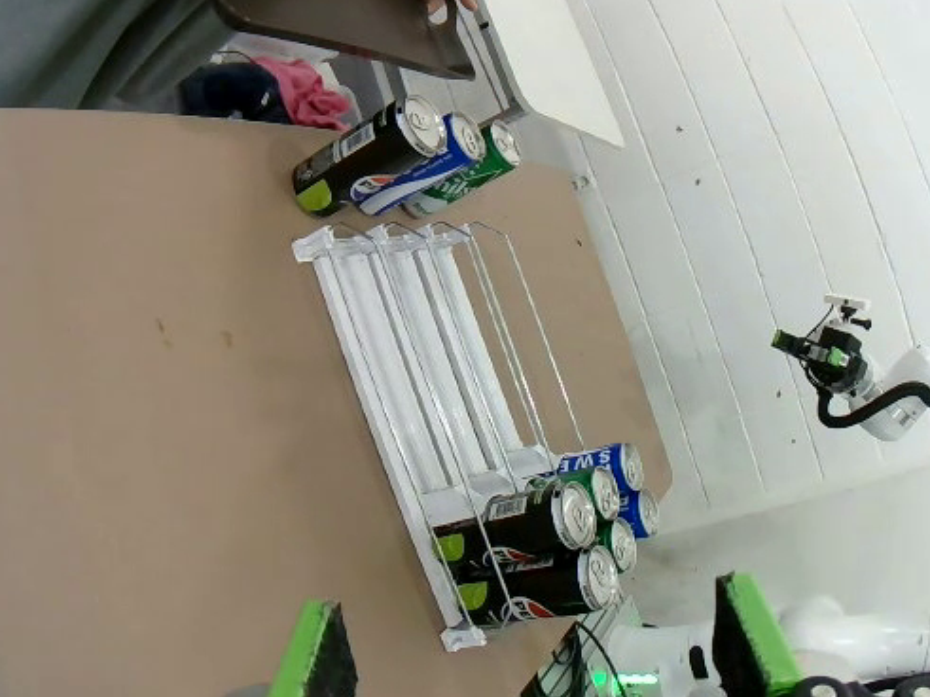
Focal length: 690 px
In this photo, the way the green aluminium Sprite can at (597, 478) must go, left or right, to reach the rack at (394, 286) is left.
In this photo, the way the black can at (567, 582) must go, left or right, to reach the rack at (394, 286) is left.
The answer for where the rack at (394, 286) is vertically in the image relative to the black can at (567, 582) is up.
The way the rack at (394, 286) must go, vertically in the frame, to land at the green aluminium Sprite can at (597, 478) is down.
